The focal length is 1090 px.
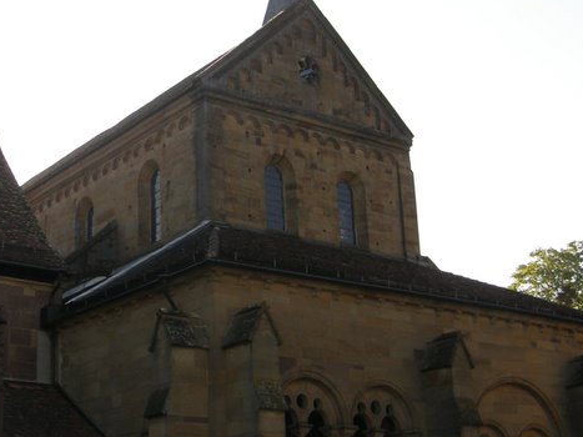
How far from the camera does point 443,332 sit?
1220 inches

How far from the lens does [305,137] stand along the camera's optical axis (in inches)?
1418

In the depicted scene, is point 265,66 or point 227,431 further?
point 265,66

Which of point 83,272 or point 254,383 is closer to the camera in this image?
point 254,383

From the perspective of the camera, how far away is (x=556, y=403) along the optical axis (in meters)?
33.4

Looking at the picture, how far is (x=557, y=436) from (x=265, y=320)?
39.8 ft

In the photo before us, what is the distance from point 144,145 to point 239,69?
4150mm

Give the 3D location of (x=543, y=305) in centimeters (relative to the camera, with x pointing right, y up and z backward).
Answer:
(780, -271, -3473)

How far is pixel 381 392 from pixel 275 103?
10894 mm

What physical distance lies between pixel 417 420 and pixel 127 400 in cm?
783

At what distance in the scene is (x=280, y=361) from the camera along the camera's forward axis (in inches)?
1061

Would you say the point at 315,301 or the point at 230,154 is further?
the point at 230,154

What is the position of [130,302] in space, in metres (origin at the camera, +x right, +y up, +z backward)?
(-4.28, -2.24, -28.65)

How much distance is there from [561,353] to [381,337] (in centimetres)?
757

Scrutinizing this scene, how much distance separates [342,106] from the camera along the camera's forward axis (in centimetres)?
3760

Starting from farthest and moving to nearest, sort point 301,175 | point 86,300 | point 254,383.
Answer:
point 301,175
point 86,300
point 254,383

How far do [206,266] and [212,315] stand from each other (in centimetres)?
119

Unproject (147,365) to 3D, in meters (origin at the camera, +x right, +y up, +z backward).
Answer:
(-3.64, -3.73, -27.35)

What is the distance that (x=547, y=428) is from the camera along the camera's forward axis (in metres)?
33.2

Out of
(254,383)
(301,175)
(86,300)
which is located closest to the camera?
(254,383)

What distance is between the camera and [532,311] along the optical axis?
33.1m

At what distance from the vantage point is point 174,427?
24764mm

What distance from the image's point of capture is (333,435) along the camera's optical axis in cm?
2766
